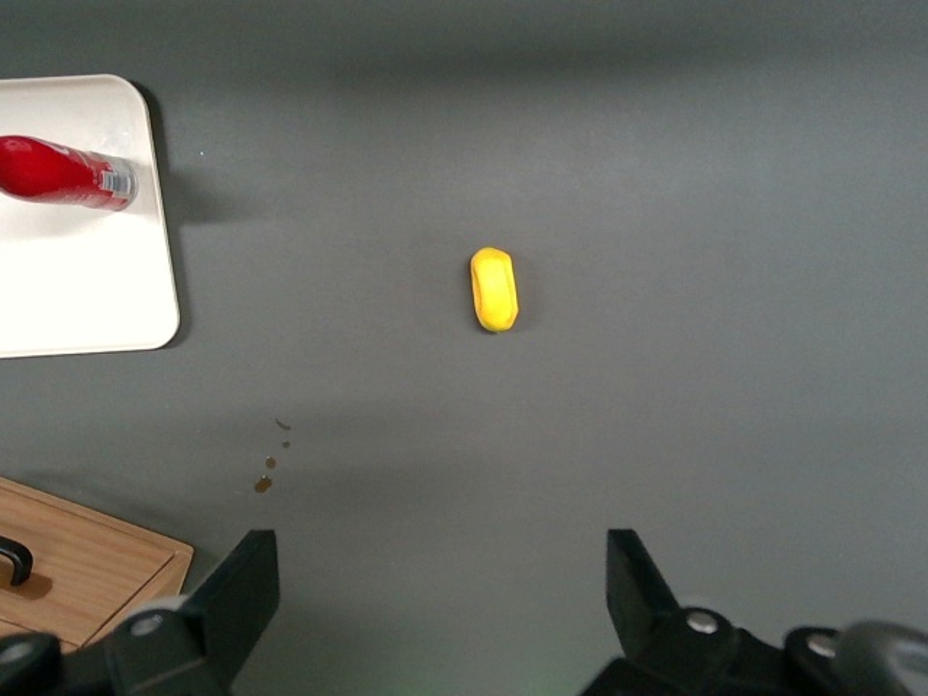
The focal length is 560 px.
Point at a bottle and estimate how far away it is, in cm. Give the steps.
Pixel: (39, 170)
Edges: (63, 203), (70, 149)
Span in pixels = sqrt((70 - 63)^2 + (203 - 149)^2) = 54 px
Real span ≈ 4.6 cm
Distance from the camera = focal length * real span / span in pixels = 560 * 4.6 / 54 = 47.7 cm
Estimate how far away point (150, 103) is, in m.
0.543
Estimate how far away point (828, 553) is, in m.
0.641
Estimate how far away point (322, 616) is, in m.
0.645
